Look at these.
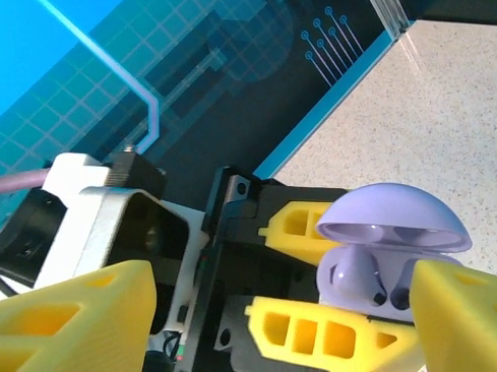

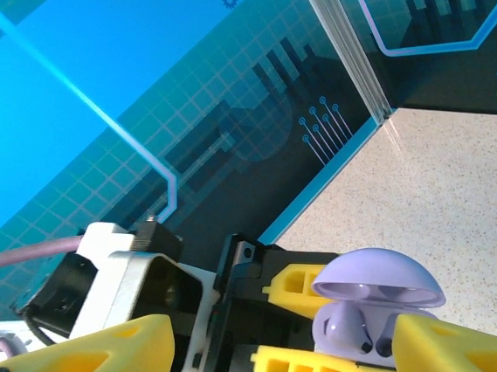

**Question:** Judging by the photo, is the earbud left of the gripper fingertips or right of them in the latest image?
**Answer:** right

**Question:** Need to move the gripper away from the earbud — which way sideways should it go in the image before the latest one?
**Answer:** left

